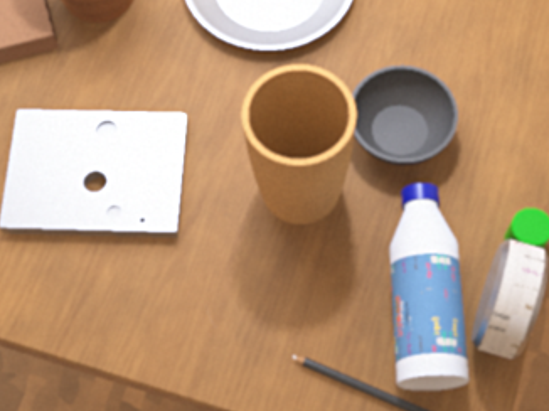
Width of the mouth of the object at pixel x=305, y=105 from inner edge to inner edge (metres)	0.07
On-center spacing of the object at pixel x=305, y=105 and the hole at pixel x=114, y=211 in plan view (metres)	0.15
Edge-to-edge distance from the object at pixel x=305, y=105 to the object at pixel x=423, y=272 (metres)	0.05
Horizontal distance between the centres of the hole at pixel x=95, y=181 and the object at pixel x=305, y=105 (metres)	0.17
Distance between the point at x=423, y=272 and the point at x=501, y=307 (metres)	0.07
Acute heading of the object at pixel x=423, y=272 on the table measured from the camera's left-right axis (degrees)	90
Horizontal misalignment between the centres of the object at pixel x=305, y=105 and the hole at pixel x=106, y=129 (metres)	0.17
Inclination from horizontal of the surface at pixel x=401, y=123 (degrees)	0
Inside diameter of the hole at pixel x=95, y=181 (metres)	0.02
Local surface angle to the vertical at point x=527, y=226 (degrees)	90
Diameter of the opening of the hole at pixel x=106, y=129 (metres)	0.02
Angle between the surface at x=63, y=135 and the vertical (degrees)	90
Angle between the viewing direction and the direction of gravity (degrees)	24
